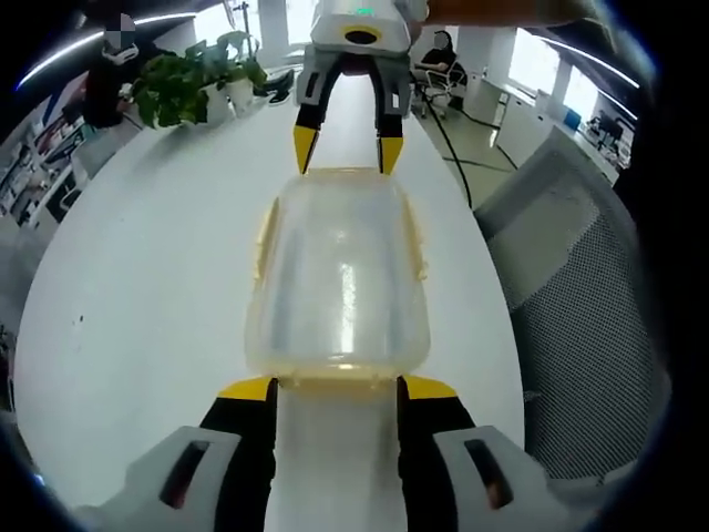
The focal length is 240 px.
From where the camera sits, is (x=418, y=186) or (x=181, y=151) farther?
(x=181, y=151)

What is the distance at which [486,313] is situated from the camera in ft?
0.703

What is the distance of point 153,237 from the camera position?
26.3cm

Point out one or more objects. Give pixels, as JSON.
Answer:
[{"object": "clear food container", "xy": [339, 273]}, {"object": "white counter", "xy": [144, 266]}]

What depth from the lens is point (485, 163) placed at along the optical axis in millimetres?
1936

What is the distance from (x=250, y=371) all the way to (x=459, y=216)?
0.308 metres

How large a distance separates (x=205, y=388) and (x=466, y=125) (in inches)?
142.04

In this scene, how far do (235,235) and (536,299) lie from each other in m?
0.379

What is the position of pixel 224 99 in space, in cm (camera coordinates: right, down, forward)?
(-33.6, -46.1, 45.0)

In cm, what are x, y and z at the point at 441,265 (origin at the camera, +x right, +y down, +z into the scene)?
(10.4, -0.3, 24.6)

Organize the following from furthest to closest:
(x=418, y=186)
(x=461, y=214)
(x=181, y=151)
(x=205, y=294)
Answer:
(x=181, y=151), (x=418, y=186), (x=461, y=214), (x=205, y=294)

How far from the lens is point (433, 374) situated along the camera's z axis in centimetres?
18.2

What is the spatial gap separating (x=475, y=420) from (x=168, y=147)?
2.712 feet

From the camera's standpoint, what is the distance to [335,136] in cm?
40.2

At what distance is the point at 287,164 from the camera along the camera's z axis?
346 mm

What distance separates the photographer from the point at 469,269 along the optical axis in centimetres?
24.4

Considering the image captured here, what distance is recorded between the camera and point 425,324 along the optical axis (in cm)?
20.5

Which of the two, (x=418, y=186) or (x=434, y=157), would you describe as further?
(x=434, y=157)
